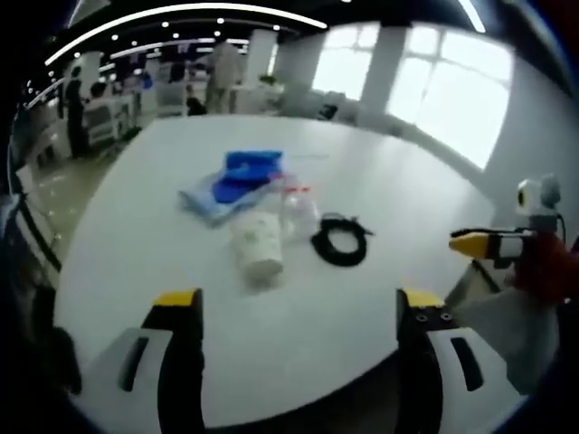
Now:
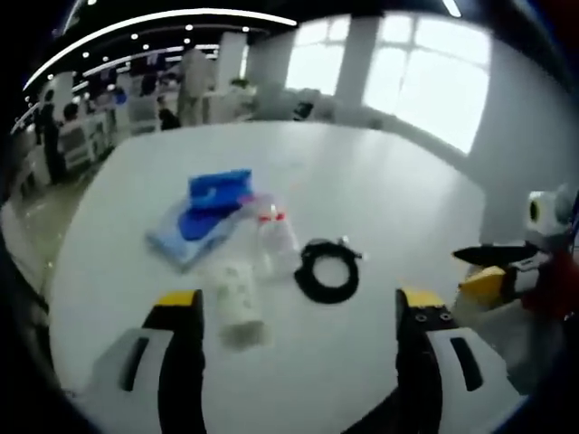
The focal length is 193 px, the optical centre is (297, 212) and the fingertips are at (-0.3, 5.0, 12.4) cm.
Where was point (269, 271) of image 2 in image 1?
[290, 234]
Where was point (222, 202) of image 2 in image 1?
[253, 175]
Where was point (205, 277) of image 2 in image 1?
[234, 231]
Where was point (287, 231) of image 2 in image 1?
[310, 201]
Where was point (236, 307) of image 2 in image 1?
[264, 249]
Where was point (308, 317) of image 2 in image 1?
[320, 274]
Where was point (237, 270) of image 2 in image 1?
[266, 223]
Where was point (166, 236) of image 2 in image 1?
[201, 197]
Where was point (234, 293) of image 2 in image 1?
[263, 238]
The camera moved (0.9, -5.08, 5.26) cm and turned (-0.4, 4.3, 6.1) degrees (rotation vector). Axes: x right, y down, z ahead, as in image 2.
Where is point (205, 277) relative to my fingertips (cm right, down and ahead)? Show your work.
Match in image 1: (234, 231)
Lens distortion: too large to triangulate
Estimated depth: about 24.7 cm
Right of the camera: about -13.3 cm
Down from the camera: about 9.4 cm
Offset = (right, down, depth) - fingertips = (-13.3, 9.4, 24.7) - (-0.3, 5.0, 12.4) = (-13.0, 4.4, 12.3) cm
Would closing now pinch that exact spot? no
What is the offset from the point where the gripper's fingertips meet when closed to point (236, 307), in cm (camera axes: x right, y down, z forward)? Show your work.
Match in image 1: (264, 249)
Lens distortion: too large to triangulate
Estimated depth: about 17.4 cm
Right of the camera: about -6.3 cm
Down from the camera: about 9.8 cm
Offset = (right, down, depth) - fingertips = (-6.3, 9.8, 17.4) - (-0.3, 5.0, 12.4) = (-6.0, 4.8, 5.0) cm
Would closing now pinch that exact spot? no
